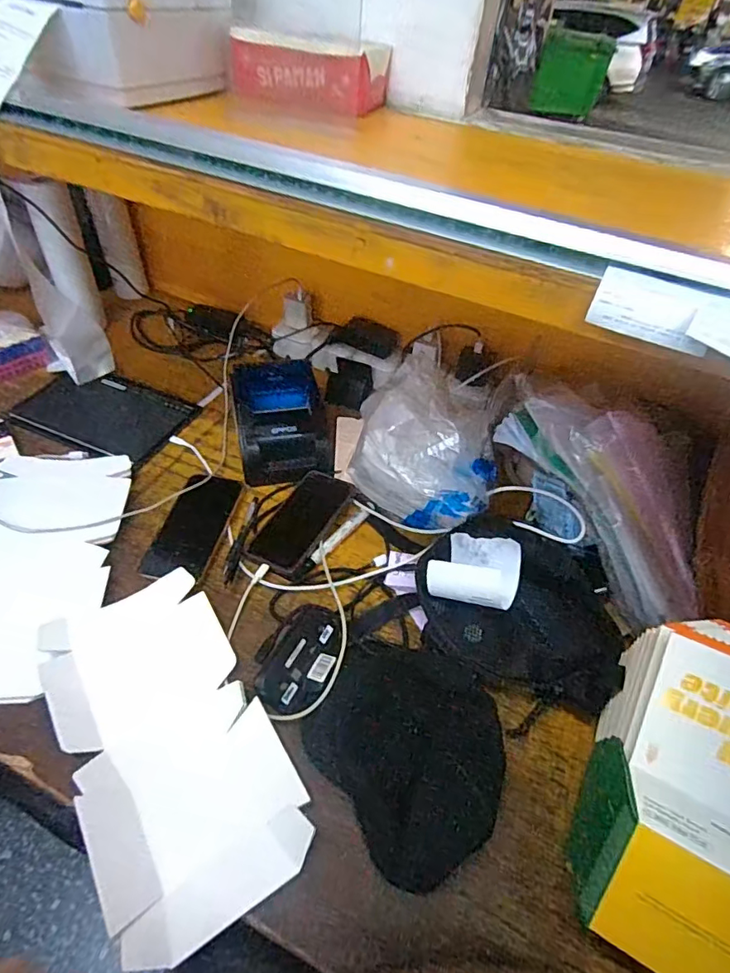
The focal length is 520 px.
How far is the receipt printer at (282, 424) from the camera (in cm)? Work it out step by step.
Opposite edges: (274, 362), (291, 483)
True size ≈ 17.7 cm
Size in the image = √((291 - 274)² + (483 - 362)²) = 122 px
Distance = focal length · true size / size in the image = 520 · 17.7 / 122 = 75.4 cm
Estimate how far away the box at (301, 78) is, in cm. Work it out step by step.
Opposite edges: (229, 62), (388, 83)
True size ≈ 20.3 cm
Size in the image = √((388 - 229)² + (83 - 62)²) = 160 px
Distance = focal length · true size / size in the image = 520 · 20.3 / 160 = 66.0 cm
